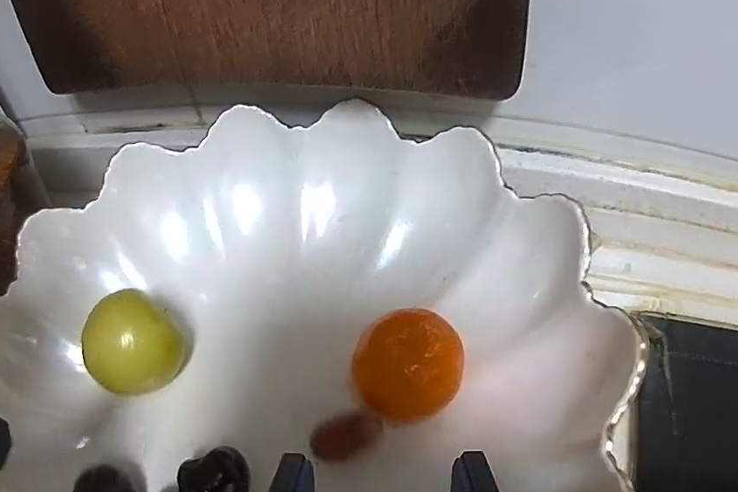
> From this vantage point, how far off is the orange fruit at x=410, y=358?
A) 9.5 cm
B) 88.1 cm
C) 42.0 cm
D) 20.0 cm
D
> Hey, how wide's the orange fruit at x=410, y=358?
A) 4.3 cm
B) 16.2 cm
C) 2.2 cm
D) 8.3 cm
A
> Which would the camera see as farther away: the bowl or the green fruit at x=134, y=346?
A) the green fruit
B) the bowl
B
